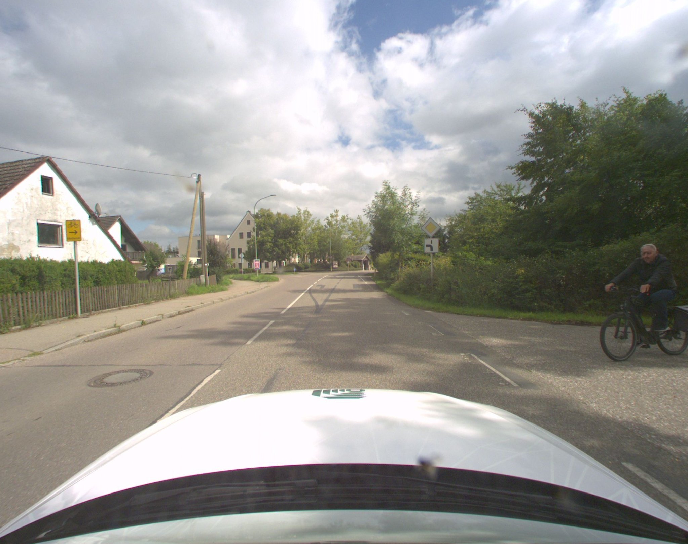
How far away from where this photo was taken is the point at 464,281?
469 inches

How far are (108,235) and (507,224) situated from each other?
69.8 feet

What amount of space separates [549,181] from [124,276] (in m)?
19.0

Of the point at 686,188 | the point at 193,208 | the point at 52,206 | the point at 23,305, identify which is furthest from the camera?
the point at 193,208

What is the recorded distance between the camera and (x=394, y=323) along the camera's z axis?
8694 millimetres

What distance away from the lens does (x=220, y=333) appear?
7.57 meters

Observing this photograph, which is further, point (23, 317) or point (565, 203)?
point (565, 203)

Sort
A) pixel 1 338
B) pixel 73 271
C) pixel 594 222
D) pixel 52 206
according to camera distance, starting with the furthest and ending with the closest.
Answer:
pixel 52 206, pixel 594 222, pixel 73 271, pixel 1 338

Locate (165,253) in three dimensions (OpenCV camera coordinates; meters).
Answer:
(-18.01, -1.85, 32.37)

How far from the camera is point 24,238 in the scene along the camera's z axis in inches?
564

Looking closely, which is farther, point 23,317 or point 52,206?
point 52,206

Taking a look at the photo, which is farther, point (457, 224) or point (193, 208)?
point (457, 224)

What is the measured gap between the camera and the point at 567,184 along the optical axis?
12.1 meters

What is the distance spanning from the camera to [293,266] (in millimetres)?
69764

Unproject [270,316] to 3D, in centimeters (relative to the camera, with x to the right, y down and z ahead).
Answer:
(-232, 137, 1023)

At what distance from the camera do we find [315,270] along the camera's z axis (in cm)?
6891

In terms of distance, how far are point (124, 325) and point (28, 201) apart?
39.6 feet

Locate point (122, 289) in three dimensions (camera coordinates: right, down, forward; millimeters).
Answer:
(-8155, 619, 11760)

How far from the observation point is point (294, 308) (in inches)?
474

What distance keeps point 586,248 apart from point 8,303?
18.0 metres

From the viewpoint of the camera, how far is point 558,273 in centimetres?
999

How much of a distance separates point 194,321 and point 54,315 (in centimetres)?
371

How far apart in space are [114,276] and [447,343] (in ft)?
43.4
